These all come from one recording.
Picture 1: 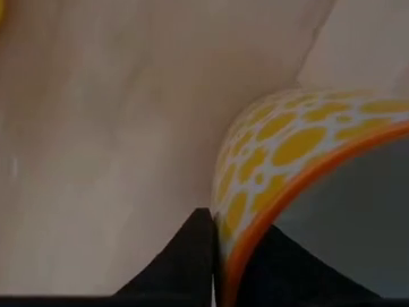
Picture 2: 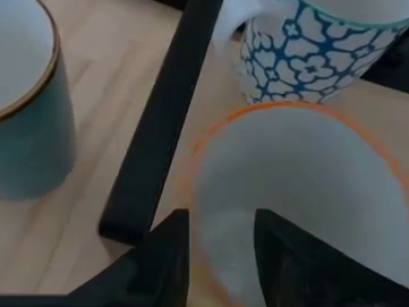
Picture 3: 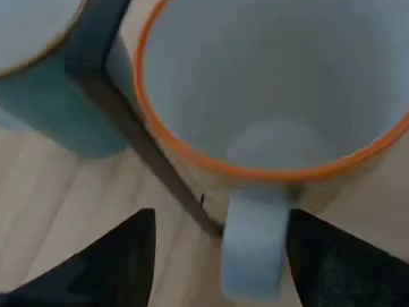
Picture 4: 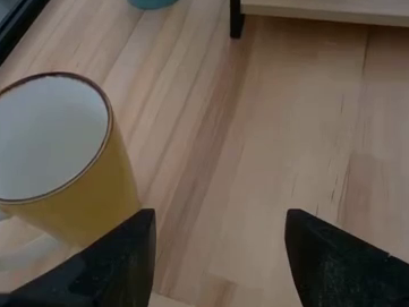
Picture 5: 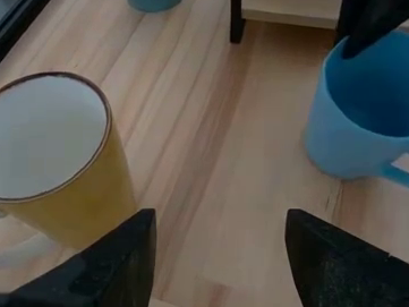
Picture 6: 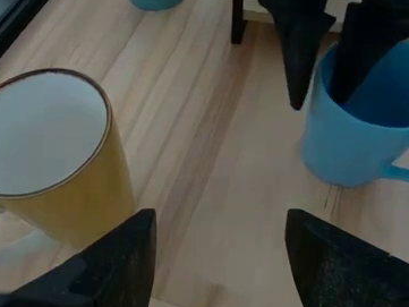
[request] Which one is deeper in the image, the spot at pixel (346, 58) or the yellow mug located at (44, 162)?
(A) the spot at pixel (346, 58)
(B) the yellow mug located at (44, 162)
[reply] A
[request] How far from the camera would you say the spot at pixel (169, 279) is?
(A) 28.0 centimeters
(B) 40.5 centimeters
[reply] A
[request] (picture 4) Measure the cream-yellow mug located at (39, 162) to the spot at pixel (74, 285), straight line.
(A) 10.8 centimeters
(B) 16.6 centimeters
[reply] B
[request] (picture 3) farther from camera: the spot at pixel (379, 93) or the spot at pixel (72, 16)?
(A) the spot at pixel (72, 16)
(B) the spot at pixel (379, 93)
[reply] A
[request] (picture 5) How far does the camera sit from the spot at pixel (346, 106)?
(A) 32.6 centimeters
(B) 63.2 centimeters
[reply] A
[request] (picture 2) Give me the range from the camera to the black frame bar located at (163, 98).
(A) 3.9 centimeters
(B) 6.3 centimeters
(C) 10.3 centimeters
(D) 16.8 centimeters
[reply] C
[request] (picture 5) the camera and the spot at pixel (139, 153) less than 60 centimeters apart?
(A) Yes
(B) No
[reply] A
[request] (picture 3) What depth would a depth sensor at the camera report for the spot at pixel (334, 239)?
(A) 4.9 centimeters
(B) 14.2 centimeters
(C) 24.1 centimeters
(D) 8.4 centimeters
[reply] D
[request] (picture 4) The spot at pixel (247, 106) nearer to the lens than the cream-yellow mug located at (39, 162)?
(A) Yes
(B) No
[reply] B
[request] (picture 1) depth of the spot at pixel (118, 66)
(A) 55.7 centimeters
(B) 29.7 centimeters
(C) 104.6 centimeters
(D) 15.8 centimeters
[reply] D
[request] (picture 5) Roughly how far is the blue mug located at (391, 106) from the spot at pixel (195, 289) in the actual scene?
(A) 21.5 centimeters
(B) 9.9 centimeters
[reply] A
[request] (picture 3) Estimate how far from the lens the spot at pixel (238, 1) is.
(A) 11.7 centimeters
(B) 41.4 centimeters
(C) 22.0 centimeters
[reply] A
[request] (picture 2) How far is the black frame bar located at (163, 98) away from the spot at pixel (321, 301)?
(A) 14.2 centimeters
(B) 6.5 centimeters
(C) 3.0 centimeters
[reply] B
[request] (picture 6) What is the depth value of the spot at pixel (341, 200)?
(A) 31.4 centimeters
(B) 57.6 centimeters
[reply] A
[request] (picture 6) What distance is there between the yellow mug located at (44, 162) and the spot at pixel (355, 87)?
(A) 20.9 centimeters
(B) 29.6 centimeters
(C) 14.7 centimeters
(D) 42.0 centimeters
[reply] A
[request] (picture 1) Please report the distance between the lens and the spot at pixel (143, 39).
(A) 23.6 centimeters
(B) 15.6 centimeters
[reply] B
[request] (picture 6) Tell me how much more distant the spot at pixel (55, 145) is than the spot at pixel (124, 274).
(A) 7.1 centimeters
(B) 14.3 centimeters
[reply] B
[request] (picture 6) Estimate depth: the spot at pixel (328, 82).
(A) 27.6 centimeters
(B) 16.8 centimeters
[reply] A
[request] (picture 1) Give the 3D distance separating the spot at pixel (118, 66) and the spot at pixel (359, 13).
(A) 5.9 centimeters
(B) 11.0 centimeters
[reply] B
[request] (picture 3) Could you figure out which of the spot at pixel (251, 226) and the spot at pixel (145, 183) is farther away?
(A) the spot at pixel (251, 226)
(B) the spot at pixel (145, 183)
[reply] B
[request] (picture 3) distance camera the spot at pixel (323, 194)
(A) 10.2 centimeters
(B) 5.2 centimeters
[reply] A
